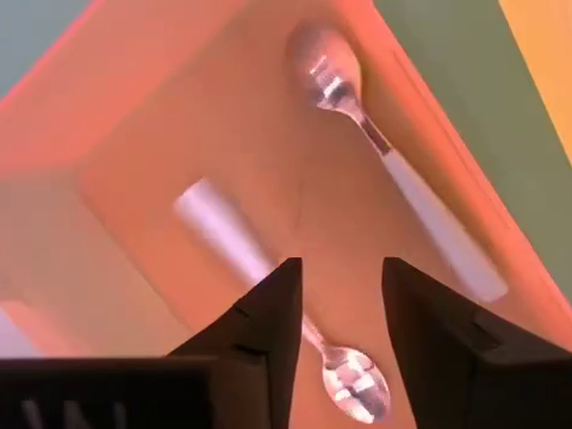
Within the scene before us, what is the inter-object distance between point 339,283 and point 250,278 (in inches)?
1.87

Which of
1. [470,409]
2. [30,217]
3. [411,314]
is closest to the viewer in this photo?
[470,409]

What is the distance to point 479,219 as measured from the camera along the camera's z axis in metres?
0.170

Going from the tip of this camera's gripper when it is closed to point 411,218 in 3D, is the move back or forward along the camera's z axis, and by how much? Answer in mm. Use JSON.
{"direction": "forward", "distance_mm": 73}

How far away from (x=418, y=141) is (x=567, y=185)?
6.9cm

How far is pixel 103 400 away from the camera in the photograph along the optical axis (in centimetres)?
3.5

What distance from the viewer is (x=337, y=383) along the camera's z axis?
8.08 inches

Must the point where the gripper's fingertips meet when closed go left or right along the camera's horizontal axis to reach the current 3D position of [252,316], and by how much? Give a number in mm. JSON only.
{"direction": "left", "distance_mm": 25}

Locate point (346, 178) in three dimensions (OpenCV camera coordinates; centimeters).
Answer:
(2.9, -1.7, 18.4)

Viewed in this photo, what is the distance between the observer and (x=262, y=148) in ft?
0.627

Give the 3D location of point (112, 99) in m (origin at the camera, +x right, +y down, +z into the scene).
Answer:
(-0.088, -0.059, 0.203)

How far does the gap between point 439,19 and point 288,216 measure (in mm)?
112

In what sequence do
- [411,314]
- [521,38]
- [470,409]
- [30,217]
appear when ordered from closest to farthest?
[470,409] → [411,314] → [521,38] → [30,217]

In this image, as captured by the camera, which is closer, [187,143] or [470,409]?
[470,409]

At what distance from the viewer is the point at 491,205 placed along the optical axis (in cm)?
17.0

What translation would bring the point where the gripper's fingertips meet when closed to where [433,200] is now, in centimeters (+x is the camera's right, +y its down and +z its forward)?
(4.8, -2.5, 6.3)

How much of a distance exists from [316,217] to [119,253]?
116 mm

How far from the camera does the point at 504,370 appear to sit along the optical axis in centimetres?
5.2

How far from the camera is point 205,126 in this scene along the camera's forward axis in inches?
7.69

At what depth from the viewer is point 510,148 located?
0.164 metres

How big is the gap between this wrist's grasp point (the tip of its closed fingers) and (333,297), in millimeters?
97

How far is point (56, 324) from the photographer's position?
17.9 centimetres

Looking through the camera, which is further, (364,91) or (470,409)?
(364,91)

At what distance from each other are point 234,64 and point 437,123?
0.098 meters

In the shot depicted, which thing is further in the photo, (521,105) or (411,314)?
(521,105)

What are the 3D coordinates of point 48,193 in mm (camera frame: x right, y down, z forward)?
(-123, -11, 210)

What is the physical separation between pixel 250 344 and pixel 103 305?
16.8 centimetres
